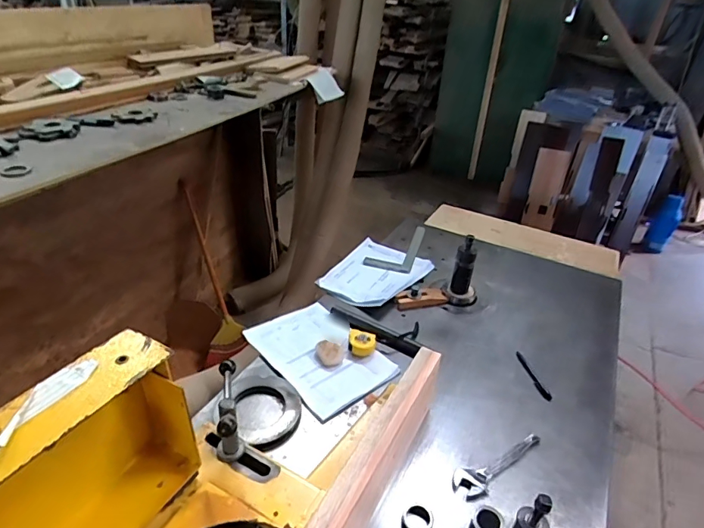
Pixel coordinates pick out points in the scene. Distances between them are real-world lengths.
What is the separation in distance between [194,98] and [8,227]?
2.237 ft

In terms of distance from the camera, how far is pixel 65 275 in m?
1.61

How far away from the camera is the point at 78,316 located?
174.2 centimetres

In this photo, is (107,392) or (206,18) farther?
(206,18)

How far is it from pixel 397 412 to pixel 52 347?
1.54m

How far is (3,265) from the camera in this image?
1.40 meters

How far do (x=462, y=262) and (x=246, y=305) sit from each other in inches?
67.06

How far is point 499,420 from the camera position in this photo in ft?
2.85

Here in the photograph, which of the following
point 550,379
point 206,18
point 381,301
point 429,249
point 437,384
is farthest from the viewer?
point 206,18

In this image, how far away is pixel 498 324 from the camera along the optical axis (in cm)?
114.6

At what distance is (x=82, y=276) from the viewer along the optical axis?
1.68 metres

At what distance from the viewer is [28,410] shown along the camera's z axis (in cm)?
39.3

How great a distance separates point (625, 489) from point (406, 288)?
4.704 feet

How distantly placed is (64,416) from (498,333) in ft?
3.12

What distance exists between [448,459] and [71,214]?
141.2cm

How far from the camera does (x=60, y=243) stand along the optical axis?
4.999ft

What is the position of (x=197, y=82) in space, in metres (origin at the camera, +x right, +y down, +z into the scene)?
(-0.531, -0.624, 1.549)

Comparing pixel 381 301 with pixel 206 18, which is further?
pixel 206 18

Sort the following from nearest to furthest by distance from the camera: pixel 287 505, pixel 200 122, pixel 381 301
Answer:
1. pixel 287 505
2. pixel 381 301
3. pixel 200 122

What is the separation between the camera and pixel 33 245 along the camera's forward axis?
145.2cm

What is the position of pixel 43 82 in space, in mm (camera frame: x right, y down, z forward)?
(-829, -486, 1215)

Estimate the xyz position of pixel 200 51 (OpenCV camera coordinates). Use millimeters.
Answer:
(-627, -880, 1866)

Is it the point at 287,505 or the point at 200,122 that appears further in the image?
the point at 200,122
